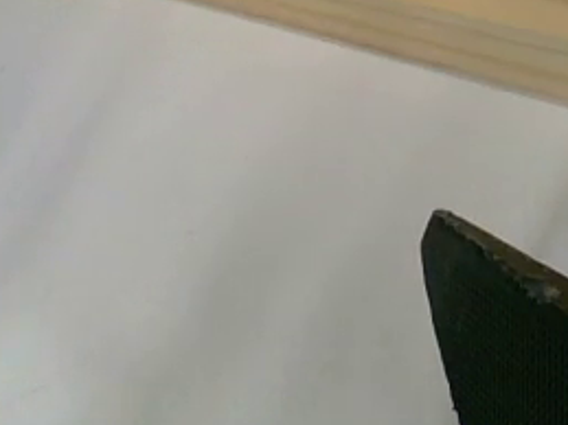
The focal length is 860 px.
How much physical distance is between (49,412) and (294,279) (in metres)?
0.125

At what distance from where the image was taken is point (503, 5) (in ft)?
1.096

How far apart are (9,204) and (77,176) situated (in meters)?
0.041

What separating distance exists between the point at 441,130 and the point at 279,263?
0.090m

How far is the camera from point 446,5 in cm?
34.2

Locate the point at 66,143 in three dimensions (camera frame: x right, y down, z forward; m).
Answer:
(-0.114, -0.036, 0.441)

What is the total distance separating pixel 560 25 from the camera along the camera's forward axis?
1.061 ft

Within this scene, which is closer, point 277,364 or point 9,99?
point 277,364

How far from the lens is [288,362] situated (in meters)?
0.360

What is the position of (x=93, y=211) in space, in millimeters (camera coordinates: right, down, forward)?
(-94, 0, 419)

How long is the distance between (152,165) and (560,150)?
184mm

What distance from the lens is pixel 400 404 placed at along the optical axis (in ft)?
1.115

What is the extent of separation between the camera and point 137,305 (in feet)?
1.280

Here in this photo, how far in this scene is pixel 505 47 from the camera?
34.6cm

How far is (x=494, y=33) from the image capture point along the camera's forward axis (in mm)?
341

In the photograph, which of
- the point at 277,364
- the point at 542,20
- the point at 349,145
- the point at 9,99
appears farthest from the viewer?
the point at 9,99

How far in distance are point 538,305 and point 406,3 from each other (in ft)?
0.849

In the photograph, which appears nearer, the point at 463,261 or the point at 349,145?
the point at 463,261

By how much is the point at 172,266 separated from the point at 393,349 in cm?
10.7

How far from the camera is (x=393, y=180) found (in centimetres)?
37.7

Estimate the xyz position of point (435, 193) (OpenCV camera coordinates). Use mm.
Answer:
(62, -9, 369)

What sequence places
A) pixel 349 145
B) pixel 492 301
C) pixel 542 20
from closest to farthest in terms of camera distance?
1. pixel 492 301
2. pixel 542 20
3. pixel 349 145

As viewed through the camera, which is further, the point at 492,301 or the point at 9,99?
the point at 9,99
